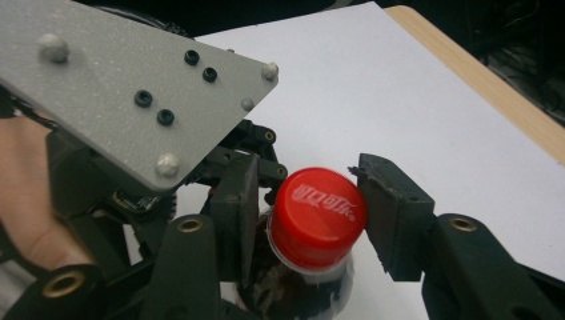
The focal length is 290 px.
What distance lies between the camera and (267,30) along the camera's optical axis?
454 millimetres

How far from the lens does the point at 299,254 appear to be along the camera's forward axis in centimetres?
9.2

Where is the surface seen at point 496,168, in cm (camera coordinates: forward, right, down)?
(34.4, 25.8, 0.9)

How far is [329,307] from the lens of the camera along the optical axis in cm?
13.8

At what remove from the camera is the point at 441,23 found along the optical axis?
126.9 cm

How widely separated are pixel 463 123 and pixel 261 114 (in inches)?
10.49

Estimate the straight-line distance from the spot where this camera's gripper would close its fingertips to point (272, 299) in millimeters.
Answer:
59

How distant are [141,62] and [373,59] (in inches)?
15.82

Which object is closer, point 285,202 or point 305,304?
point 285,202

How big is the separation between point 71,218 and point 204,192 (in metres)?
0.153

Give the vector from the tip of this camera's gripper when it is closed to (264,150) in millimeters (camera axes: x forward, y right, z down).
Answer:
(99, -21, -16)

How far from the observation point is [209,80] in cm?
12.0

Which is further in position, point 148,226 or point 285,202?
point 148,226

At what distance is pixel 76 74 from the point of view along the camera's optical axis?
3.71 inches

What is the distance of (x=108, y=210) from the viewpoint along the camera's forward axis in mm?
152

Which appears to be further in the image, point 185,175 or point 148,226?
point 148,226

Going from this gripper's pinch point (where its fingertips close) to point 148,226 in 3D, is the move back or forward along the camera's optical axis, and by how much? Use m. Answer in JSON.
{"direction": "forward", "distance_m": 0.040}

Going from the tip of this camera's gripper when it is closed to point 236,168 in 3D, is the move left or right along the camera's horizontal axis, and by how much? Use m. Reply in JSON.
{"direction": "left", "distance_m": 0.024}

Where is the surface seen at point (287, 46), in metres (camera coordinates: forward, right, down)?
(0.437, 0.009, -0.174)

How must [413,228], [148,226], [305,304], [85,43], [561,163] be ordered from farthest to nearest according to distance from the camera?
[561,163] > [148,226] > [305,304] > [85,43] > [413,228]

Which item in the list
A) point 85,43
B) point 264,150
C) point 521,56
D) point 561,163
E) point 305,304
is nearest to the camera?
point 85,43

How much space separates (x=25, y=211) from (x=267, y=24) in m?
0.413

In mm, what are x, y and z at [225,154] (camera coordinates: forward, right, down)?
(191, -36, -4)

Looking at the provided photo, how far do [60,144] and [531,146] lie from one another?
1.599 ft

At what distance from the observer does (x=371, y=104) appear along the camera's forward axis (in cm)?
38.5

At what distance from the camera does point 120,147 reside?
9.6 cm

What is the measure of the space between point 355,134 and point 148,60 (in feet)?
0.929
